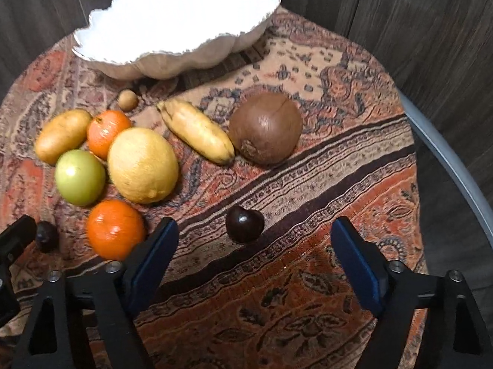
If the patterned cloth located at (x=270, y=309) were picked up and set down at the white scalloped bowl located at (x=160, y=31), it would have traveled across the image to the left.
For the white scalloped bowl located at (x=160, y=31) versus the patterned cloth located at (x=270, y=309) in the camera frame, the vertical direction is up.
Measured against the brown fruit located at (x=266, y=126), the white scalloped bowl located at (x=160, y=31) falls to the left in the image.
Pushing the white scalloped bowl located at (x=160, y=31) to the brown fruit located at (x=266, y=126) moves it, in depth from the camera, closer
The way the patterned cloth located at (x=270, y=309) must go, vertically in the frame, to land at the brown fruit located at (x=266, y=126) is up.
